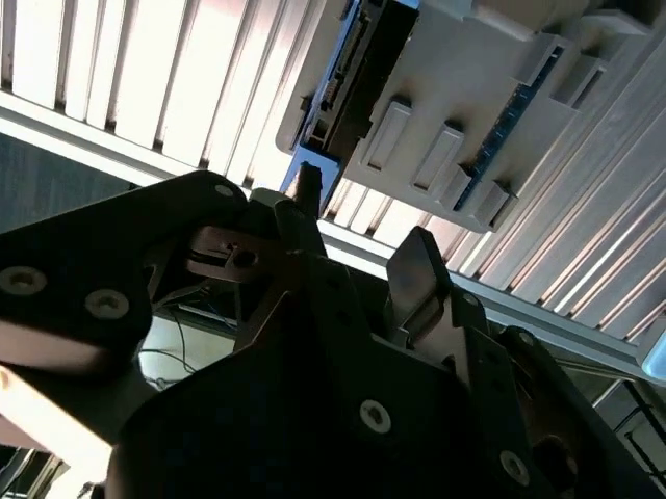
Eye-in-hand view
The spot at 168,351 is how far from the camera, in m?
Approx. 1.344 meters.
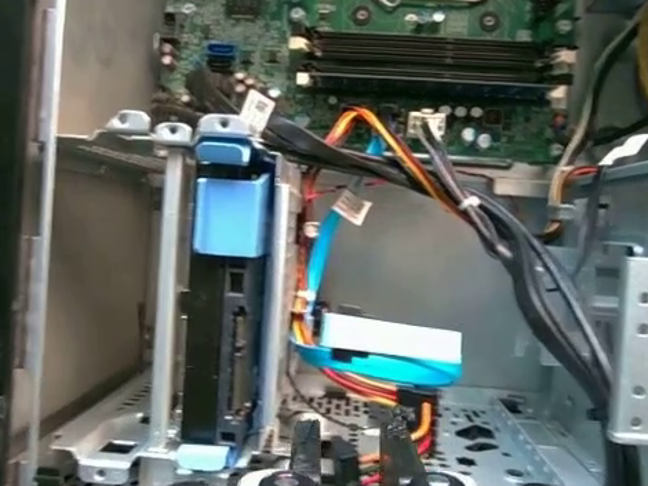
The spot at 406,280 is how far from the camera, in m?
Approx. 0.344 meters.
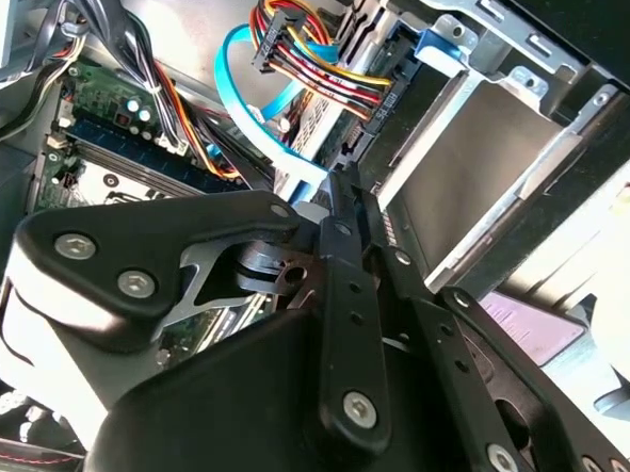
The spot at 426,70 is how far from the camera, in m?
Approx. 0.158 meters.
